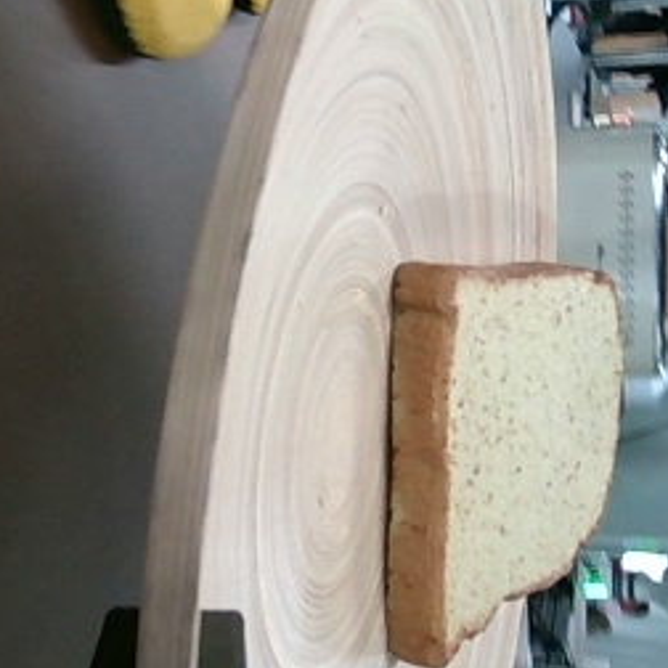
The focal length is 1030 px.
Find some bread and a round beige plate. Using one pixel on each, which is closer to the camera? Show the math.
Bread: at (504, 351), depth ≈ 31.1 cm
Round beige plate: at (393, 125), depth ≈ 25.9 cm
Depths: 25.9 < 31.1
Answer: round beige plate
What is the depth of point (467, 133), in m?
0.303
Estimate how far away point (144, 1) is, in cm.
27.8
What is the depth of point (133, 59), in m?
0.305
